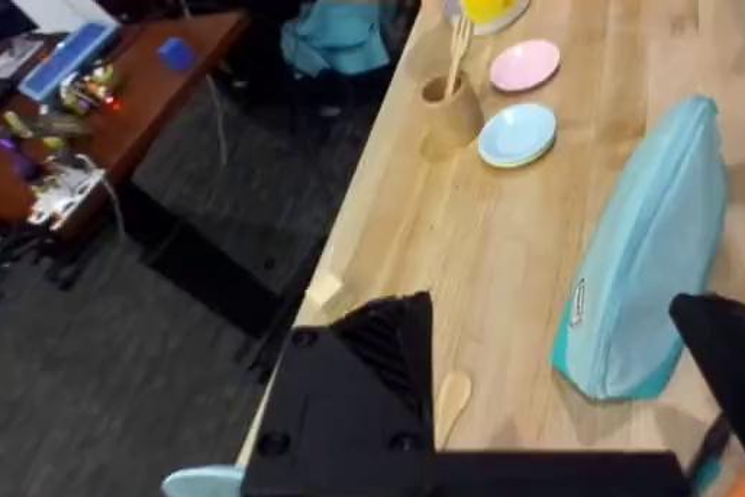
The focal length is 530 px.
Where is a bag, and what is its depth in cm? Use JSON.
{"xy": [648, 255], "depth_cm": 32.1}
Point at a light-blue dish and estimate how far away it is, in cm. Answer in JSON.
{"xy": [519, 131], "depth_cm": 53.6}
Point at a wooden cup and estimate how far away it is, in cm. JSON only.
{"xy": [455, 113], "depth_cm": 53.9}
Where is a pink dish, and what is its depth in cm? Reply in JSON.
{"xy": [526, 64], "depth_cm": 59.3}
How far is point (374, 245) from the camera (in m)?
0.537
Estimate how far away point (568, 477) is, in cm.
11.5
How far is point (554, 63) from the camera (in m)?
0.573
